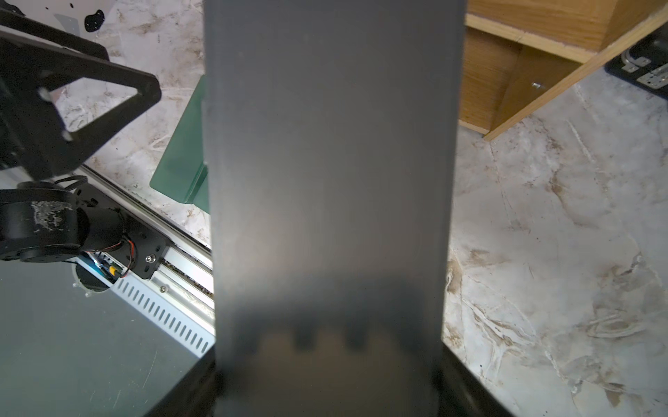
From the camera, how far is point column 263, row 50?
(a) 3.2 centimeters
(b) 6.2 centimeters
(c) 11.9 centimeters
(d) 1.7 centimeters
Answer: (b) 6.2 centimeters
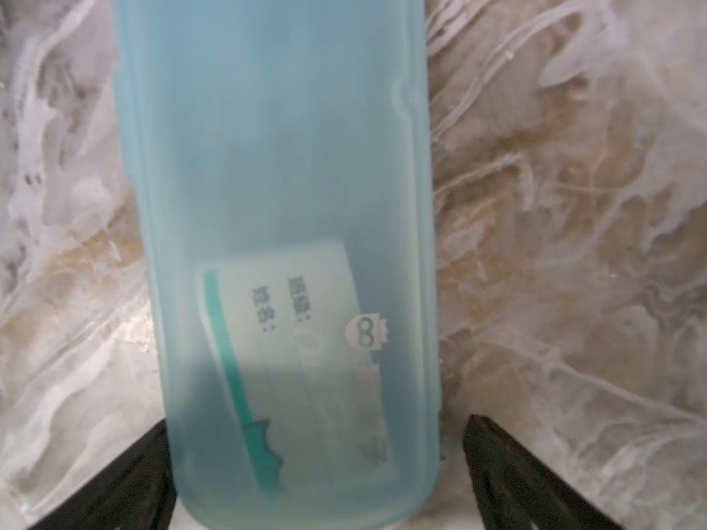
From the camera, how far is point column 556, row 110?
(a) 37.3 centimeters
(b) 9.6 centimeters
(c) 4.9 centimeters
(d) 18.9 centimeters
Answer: (b) 9.6 centimeters
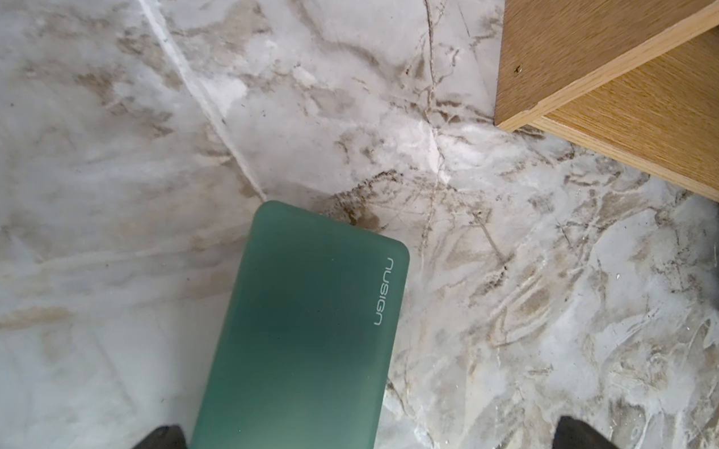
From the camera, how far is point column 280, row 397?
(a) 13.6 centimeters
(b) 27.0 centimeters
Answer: (a) 13.6 centimeters
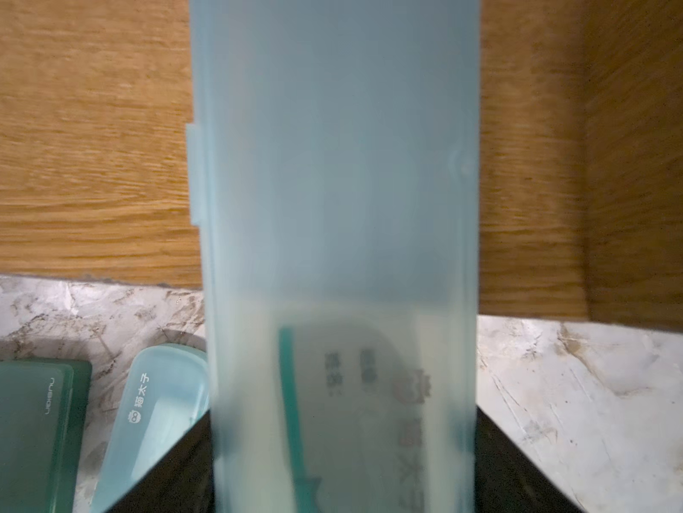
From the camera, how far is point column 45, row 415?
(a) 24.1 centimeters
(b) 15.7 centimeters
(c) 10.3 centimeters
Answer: (a) 24.1 centimeters
